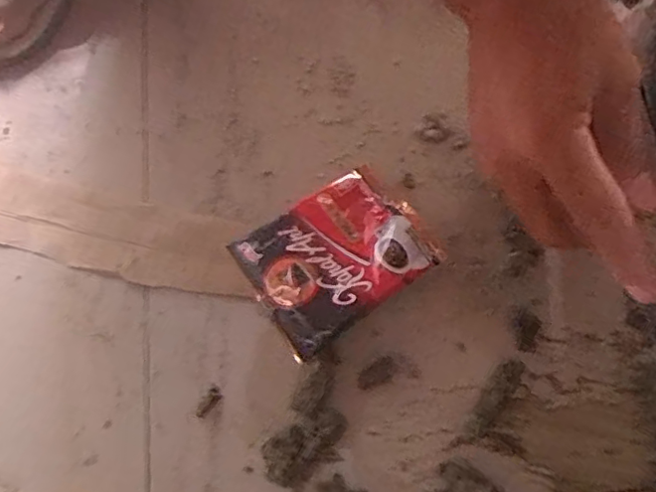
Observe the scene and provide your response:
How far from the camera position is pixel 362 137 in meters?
0.39

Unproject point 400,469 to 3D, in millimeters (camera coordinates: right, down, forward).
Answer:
(41, 128, 324)

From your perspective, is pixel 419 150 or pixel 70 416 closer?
pixel 70 416

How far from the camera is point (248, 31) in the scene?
422 mm

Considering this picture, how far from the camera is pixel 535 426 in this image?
0.33m

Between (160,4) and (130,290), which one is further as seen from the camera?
(160,4)

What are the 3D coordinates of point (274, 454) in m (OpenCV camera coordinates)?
(-0.030, 0.116, 0.317)

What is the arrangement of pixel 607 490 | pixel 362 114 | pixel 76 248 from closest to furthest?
pixel 607 490 < pixel 76 248 < pixel 362 114

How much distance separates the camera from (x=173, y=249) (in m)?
0.36

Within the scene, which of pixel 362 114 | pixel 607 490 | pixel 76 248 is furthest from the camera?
pixel 362 114

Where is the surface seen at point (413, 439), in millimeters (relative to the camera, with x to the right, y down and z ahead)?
(50, 112, 330)

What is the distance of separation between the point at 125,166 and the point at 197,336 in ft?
0.42

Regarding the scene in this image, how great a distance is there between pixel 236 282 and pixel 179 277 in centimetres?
3.6

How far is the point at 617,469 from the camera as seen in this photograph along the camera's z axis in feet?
1.06

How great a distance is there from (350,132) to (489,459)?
22.5cm

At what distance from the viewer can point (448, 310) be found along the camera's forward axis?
1.165 feet

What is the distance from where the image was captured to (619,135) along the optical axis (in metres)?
0.24

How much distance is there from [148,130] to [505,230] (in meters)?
0.25

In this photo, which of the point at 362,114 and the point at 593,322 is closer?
the point at 593,322

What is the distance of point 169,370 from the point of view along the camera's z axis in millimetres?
340

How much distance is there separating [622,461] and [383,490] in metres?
0.14

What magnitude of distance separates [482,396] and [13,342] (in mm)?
283

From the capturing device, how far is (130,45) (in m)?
0.41
